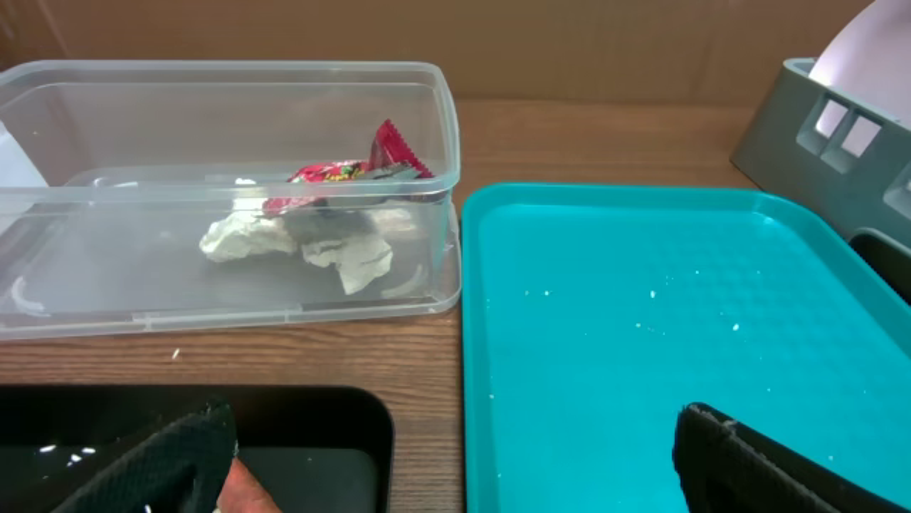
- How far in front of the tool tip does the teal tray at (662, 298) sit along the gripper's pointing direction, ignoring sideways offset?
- Approximately 0.210 meters.
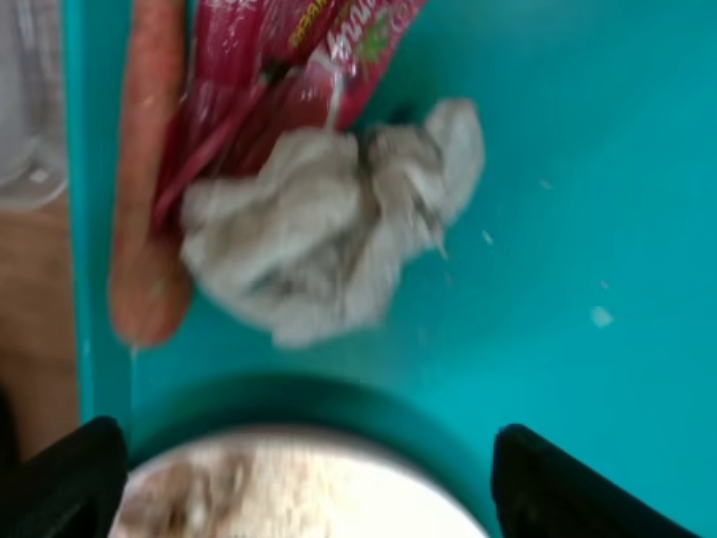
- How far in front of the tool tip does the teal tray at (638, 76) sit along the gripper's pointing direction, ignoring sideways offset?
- Approximately 0.084 meters.
